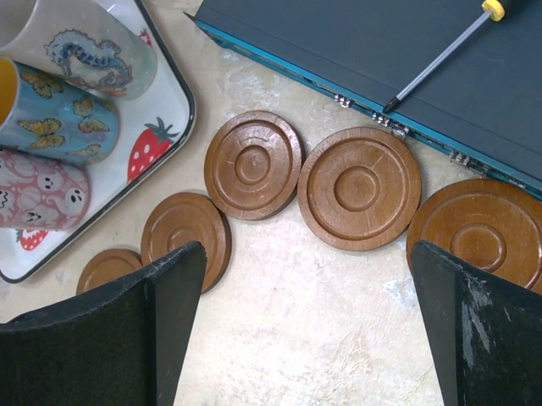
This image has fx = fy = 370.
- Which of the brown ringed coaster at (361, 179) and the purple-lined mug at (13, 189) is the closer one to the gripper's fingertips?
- the brown ringed coaster
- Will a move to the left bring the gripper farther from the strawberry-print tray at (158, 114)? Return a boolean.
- false
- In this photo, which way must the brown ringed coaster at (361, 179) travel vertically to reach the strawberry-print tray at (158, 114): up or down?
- up
